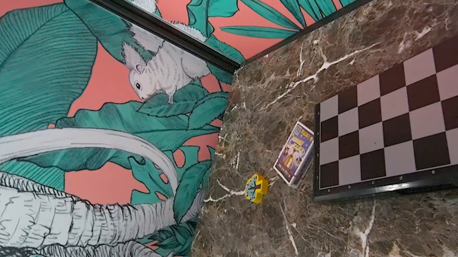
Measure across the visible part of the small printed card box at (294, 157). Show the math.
True span ≈ 9.1 cm
Edge pixels: (283, 180), (310, 128)
Span in pixels = √((310 − 283)² + (180 − 128)²) = 59 px
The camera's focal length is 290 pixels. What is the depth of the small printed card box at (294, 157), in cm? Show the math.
Distance = focal length × true span / span in pixels = 290 × 9.1 / 59 = 44.7 cm
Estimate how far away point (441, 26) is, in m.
0.349
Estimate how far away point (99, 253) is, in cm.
66.0
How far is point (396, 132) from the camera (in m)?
0.327
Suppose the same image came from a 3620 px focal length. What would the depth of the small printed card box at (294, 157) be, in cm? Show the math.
Distance = focal length × true span / span in pixels = 3620 × 9.1 / 59 = 558.3 cm
